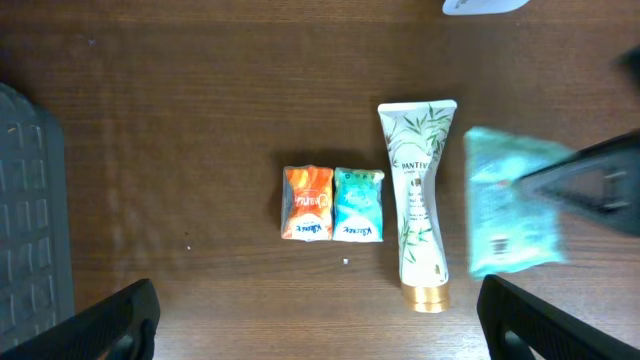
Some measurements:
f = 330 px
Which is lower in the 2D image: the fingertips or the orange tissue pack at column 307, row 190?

The fingertips

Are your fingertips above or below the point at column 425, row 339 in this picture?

Above

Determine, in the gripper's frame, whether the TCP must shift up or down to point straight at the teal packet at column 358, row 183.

Down

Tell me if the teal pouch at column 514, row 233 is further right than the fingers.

Yep

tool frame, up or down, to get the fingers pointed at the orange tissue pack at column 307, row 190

Down

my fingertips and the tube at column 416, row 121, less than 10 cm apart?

Nope

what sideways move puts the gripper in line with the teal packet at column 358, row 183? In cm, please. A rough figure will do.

Right 4 cm

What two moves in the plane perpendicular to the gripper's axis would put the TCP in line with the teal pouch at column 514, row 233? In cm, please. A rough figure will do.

Right 20 cm, down 12 cm

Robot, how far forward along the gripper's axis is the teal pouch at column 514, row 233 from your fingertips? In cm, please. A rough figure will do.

20 cm

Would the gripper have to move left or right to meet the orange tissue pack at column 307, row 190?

Left

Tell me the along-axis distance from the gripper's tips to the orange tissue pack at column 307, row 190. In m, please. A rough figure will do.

0.22 m

